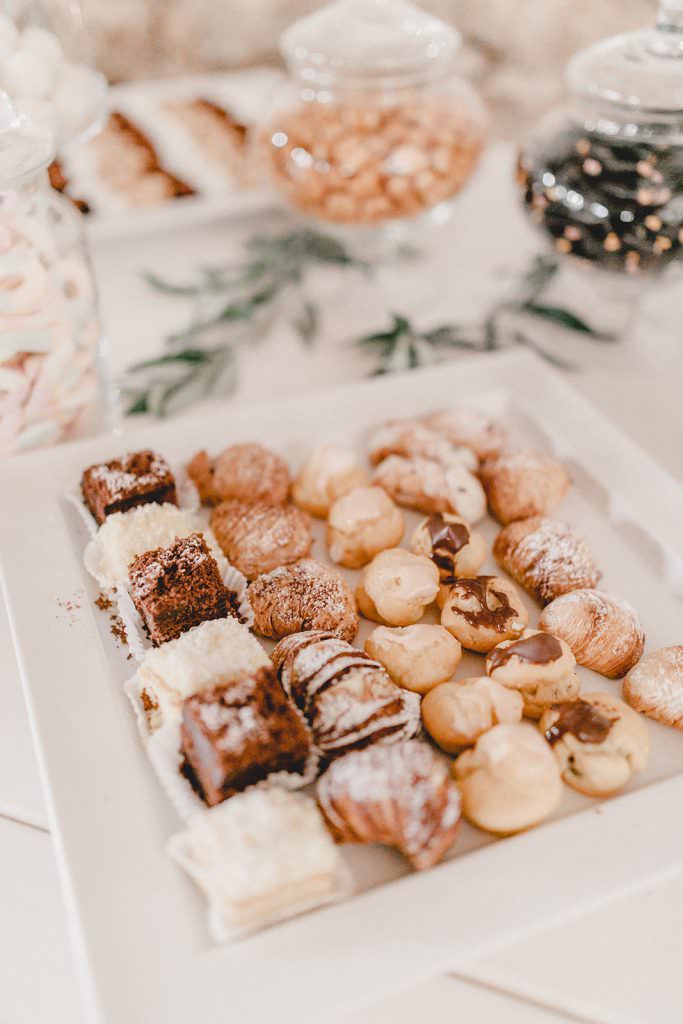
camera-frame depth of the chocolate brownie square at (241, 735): 412 millimeters
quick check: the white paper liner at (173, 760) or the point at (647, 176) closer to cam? the white paper liner at (173, 760)
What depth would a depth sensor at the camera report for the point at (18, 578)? 492 millimeters
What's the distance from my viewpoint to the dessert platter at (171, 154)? 860 millimeters
